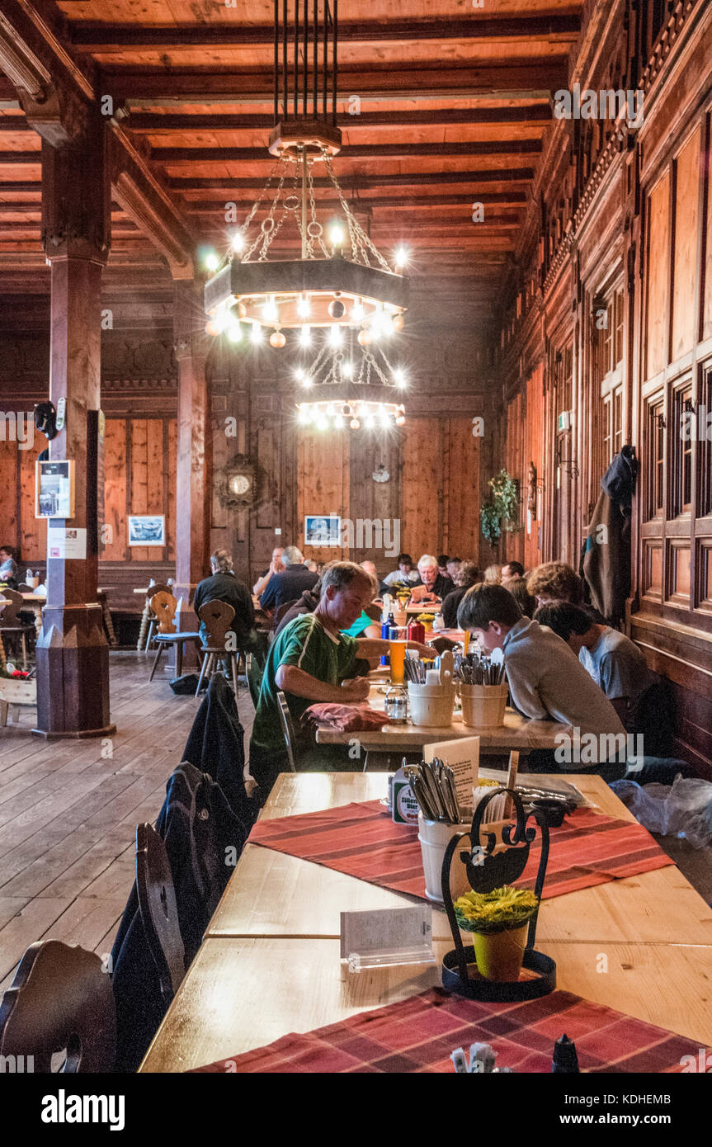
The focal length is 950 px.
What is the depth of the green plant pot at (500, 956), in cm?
138.3
